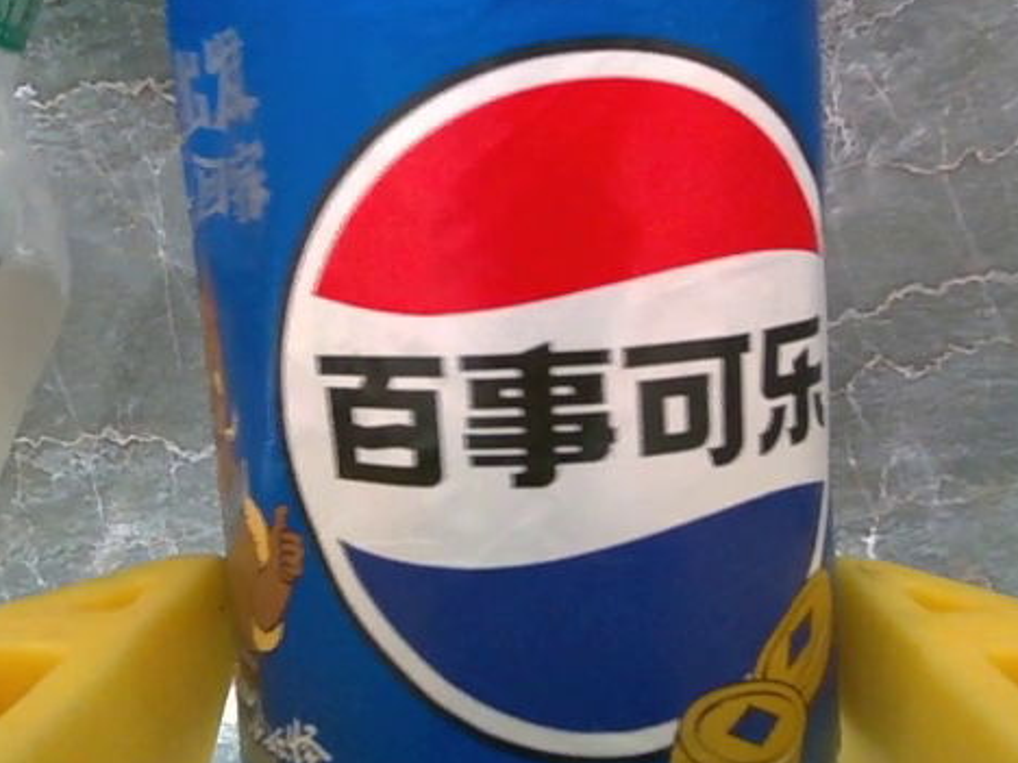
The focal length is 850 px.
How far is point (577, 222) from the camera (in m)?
0.07
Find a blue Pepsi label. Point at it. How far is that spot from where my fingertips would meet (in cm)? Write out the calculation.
Where the fingertips would meet: at (525, 595), depth ~ 9.3 cm
Blue Pepsi label: at (505, 161), depth ~ 6.8 cm
Ahead = object depth - fingertip depth = 6.8 - 9.3 = -2.5 cm
Right of the fingertips ~ -0.2 cm
Down from the fingertips ~ -4.4 cm
Total distance = sqrt(ahead**2 + right**2 + down**2) = sqrt((-2.5)**2 + (-0.2)**2 + (-4.4)**2) = 5.1 cm
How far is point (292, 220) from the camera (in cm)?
7.1
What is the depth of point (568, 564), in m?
0.07
